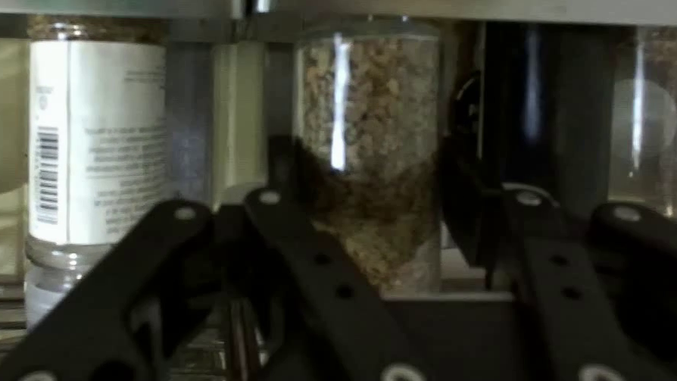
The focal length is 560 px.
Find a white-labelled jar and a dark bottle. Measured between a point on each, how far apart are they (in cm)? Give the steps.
White-labelled jar: pixel (99, 138), depth: about 15.6 cm
Dark bottle: pixel (546, 93), depth: about 18.3 cm
Offset in the image plane: about 14.0 cm
Depth offset = 18.3 - 15.6 = 2.7 cm
Distance = sqrt(offset in the image plane^2 + depth offset^2) = sqrt(14.0^2 + 2.7^2) = 14.3 cm
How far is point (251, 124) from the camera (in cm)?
23.5
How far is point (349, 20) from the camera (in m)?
0.150
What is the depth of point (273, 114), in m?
0.235
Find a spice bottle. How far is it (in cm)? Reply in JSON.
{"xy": [368, 93], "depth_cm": 14.0}
